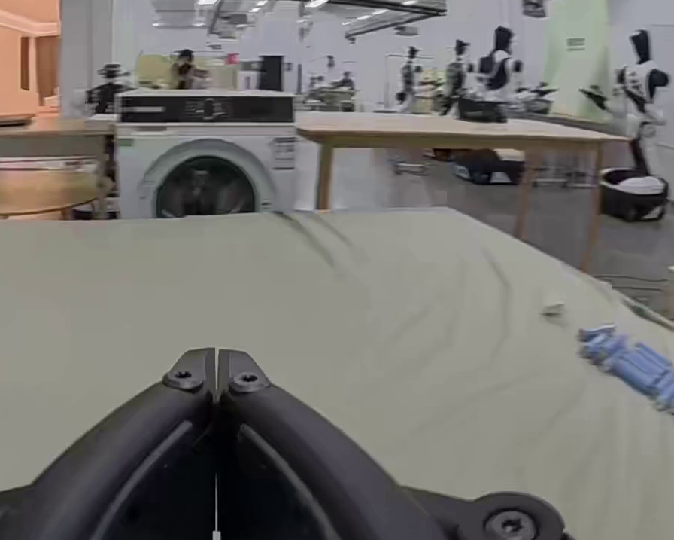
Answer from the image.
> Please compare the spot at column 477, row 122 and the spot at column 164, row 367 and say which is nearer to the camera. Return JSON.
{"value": "spot at column 164, row 367"}
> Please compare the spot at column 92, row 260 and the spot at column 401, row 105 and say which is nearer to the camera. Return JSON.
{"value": "spot at column 92, row 260"}
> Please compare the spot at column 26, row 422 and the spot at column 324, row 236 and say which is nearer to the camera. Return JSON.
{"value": "spot at column 26, row 422"}
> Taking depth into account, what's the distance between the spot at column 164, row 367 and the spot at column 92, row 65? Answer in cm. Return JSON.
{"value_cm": 608.6}
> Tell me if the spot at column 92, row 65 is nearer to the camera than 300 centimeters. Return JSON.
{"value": false}
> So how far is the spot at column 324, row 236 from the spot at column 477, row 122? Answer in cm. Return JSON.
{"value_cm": 152.6}
